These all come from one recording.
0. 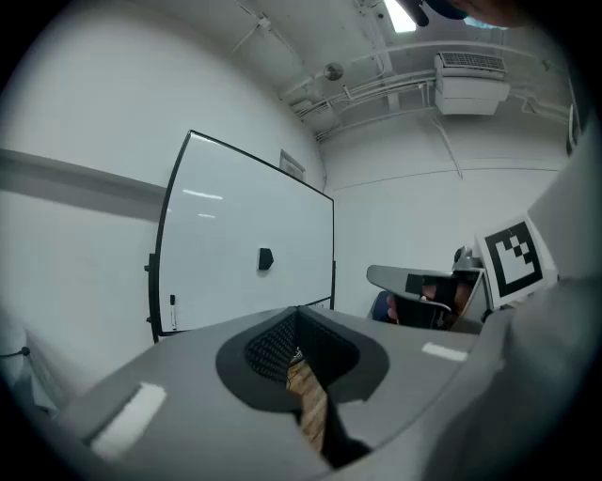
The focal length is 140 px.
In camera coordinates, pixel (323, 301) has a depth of 107.5 centimeters.
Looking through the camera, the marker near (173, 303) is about 40.0 centimeters away.
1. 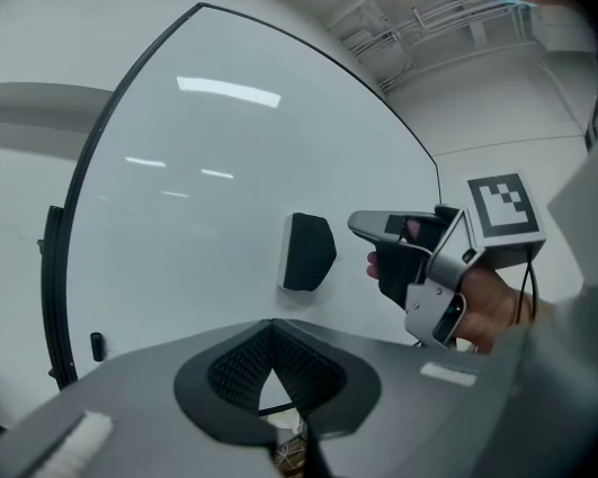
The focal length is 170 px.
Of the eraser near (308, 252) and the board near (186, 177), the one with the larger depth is the eraser.
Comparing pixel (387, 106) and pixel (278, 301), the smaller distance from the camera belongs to pixel (278, 301).
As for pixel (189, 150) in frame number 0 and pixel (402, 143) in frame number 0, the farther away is pixel (402, 143) in frame number 0.
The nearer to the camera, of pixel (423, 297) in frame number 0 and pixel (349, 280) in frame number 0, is pixel (423, 297) in frame number 0.
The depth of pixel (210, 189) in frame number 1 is 20.0 centimeters.
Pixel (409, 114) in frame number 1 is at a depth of 145.4 centimeters.
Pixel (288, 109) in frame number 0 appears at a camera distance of 145.6 centimeters.
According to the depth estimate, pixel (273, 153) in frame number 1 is 25.1 centimeters from the camera.
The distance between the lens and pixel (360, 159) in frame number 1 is 37.5 centimeters.
